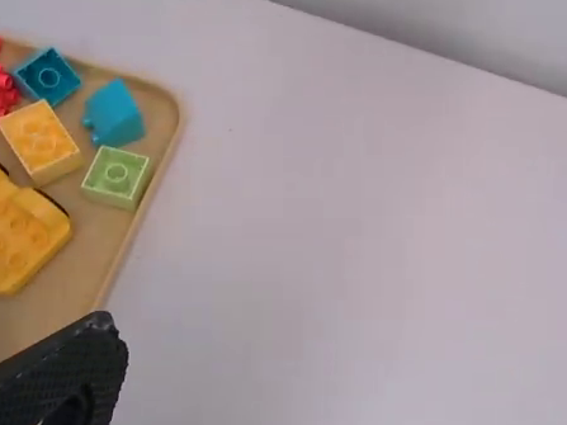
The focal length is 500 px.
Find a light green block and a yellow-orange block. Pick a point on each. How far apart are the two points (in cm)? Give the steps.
Light green block: pixel (117, 176), depth ≈ 32.4 cm
Yellow-orange block: pixel (41, 142), depth ≈ 31.6 cm
Difference across the image ≈ 5.1 cm
Depth difference = 32.4 − 31.6 = 0.8 cm
Straight-line distance = √(difference across the image² + depth difference²) = √(5.1² + 0.8²) = 5.2 cm
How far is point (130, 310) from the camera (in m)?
0.301
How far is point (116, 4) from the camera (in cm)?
40.9
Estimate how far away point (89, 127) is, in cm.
34.9
